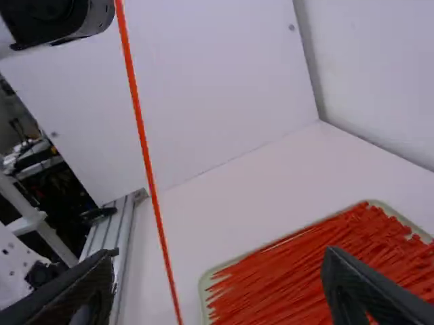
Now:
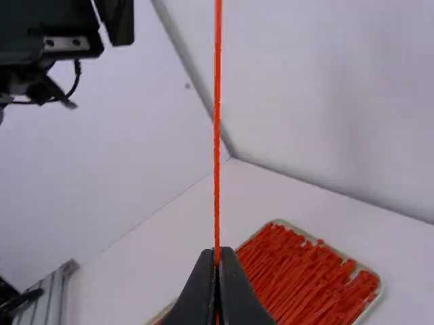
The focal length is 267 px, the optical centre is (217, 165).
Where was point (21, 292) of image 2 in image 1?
[98, 206]
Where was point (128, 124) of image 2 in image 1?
[219, 62]
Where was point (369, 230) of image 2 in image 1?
out of view
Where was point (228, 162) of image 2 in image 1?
[315, 123]
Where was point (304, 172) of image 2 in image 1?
[419, 153]
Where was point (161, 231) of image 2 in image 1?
[232, 181]
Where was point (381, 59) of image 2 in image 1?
out of view
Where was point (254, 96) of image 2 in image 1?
[381, 47]
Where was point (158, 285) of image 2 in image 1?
[225, 235]
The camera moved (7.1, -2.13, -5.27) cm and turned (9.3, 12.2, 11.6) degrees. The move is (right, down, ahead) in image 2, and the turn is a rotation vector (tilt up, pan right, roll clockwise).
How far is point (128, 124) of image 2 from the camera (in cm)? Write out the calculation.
Same point in image 1: (219, 62)
Lens distortion: small
Corrected for the turn = (219, 62) rotated by (-9.3, -12.2, -11.6) degrees = (147, 114)
Parallax in x = 147 - 128 = 19 px
Pixels from centre = 147 - 217 = -70 px
Depth = (focal length * move right - pixels from centre * move ahead) / parallax = (267 * 7.1 - (-70) * (-5.27)) / 19 = (1895.7 - 368.9) / 19 = 1526.8 / 19 = 80.4 cm
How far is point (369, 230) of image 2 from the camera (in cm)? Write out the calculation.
Same point in image 1: out of view, so can't triangulate
Estimated depth: about 47.7 cm
